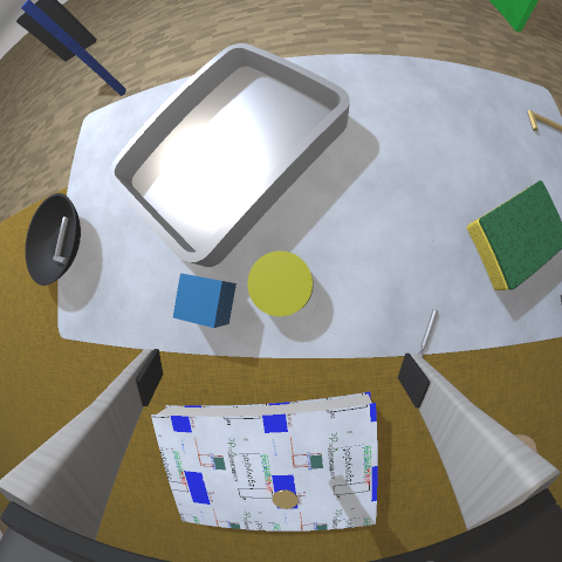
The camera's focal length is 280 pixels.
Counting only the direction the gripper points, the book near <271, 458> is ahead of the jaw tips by 50 mm.
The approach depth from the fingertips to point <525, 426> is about 26 mm.
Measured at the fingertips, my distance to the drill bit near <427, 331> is 155 mm.
